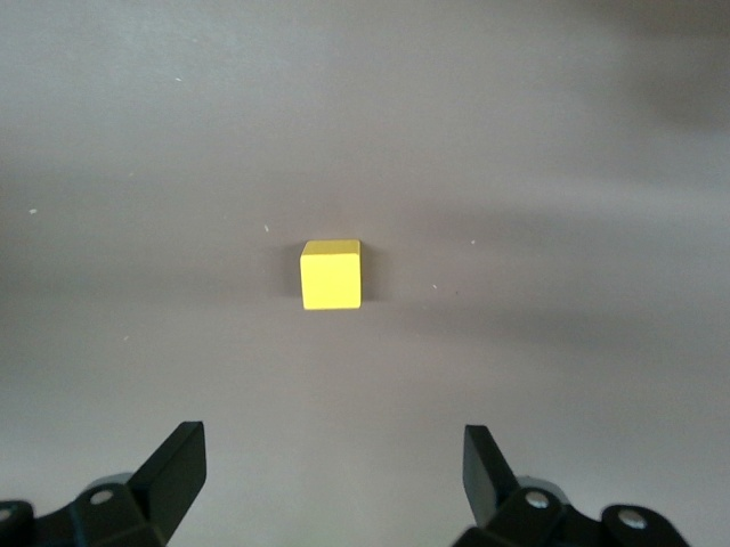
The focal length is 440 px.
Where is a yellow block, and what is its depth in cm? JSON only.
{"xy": [331, 262], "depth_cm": 37.0}
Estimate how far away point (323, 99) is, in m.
0.371
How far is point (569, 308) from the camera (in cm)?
42.8
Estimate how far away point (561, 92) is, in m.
0.363
